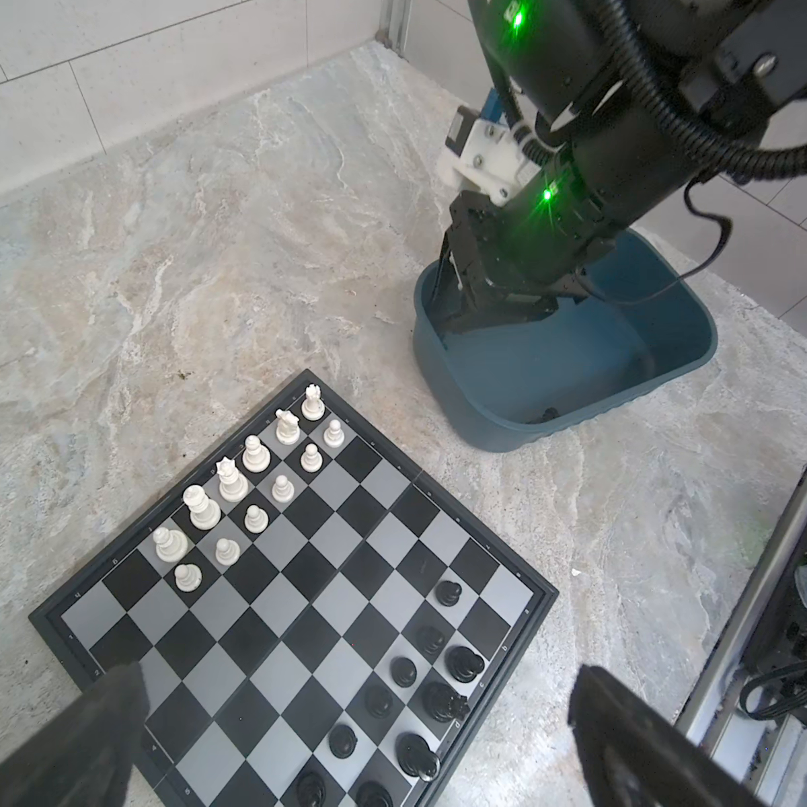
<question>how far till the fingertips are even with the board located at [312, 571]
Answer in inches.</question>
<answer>~6.9 in</answer>
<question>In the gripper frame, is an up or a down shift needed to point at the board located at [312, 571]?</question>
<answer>down</answer>
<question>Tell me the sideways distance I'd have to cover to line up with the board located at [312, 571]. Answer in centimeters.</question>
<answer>2.7 cm left</answer>
